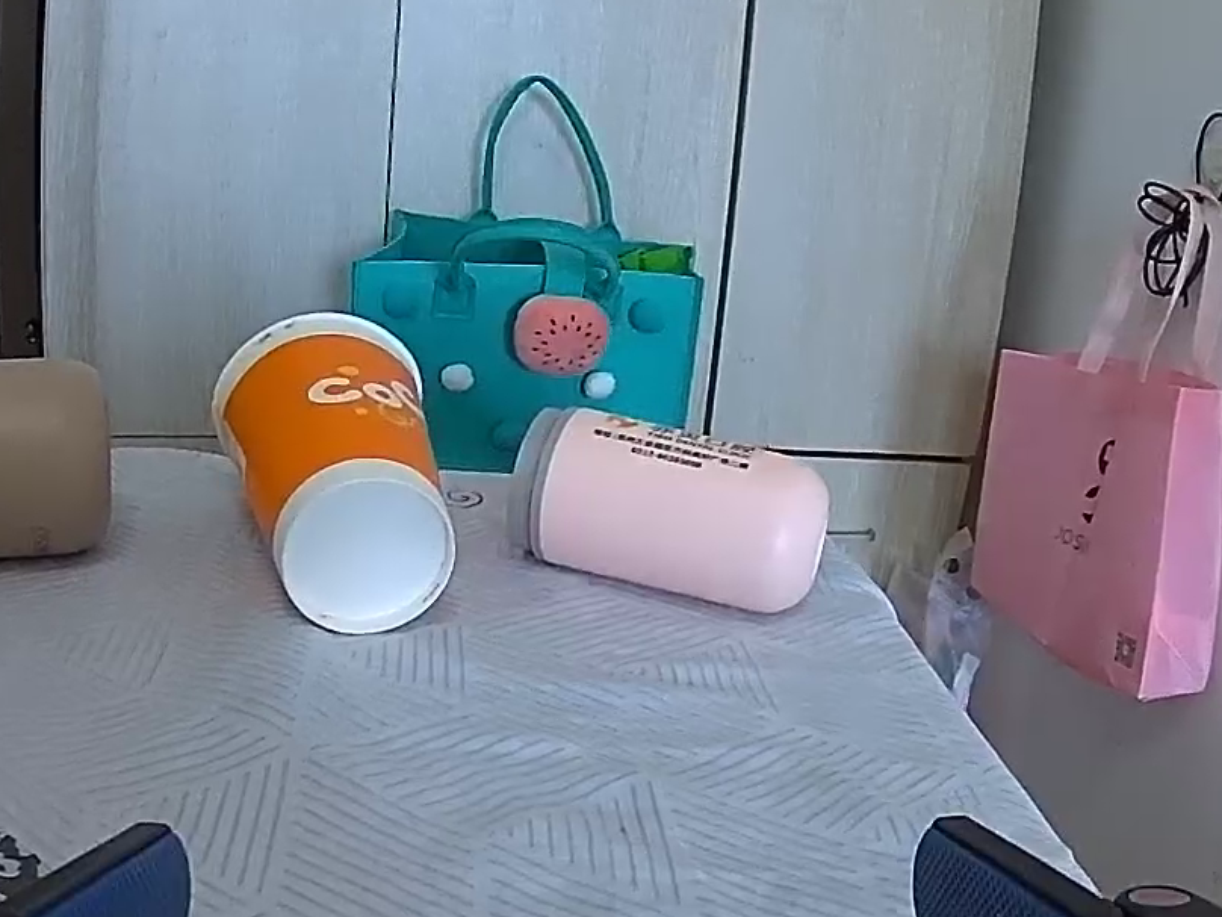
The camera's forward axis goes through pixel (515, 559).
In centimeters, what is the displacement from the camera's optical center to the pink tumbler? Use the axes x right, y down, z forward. (3.1, -2.8, 40.5)
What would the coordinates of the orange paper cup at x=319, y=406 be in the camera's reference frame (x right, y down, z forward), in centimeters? (-7.9, -6.1, 38.9)
